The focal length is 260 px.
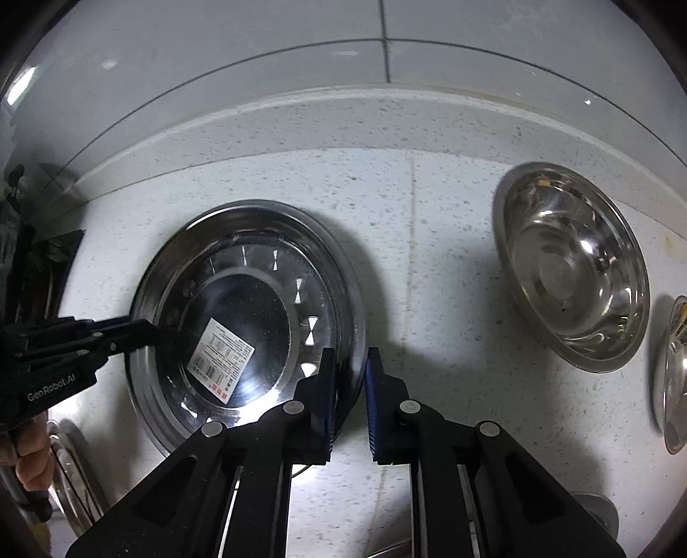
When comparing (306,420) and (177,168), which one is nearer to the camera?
(306,420)

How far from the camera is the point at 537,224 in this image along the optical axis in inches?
6.01

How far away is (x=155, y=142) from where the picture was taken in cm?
22.0

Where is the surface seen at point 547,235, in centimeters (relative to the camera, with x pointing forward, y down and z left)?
(14.9, -4.0, -15.0)

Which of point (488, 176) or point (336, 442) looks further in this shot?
point (488, 176)

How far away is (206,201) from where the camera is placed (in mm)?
211

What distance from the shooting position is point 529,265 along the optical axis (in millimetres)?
146

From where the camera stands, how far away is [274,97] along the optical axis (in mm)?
188

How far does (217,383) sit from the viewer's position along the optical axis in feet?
0.476

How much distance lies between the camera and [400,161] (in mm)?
194

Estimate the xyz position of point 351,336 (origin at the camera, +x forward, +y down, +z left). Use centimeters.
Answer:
(13.7, 2.5, -0.4)

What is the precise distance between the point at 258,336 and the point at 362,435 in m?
0.085

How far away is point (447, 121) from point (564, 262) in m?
0.149

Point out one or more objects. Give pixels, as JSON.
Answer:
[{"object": "steel bowl", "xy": [571, 266]}]

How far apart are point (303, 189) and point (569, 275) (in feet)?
0.700

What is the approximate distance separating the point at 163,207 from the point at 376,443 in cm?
28.6

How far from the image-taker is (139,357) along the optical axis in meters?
0.149

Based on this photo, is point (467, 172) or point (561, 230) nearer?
point (561, 230)
